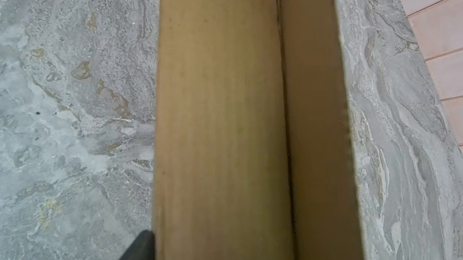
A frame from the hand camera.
How far do I shift left or right to line up with the brown cardboard paper box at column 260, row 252? I need it in mm. right: 11 millimeters
